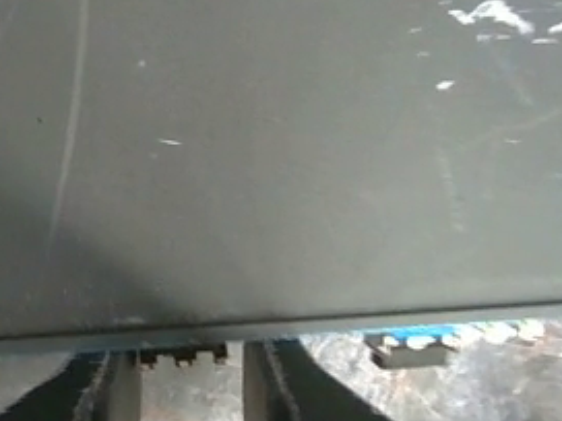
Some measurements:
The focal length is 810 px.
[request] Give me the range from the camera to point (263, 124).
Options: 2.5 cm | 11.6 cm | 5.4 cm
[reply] 11.6 cm
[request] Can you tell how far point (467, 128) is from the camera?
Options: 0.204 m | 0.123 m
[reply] 0.123 m
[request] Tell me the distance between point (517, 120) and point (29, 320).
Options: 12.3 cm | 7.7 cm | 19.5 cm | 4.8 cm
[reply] 7.7 cm
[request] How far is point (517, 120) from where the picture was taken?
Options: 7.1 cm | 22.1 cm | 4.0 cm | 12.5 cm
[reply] 12.5 cm
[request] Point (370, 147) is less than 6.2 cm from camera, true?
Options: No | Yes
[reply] No
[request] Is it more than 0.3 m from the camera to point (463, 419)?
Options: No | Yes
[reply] No
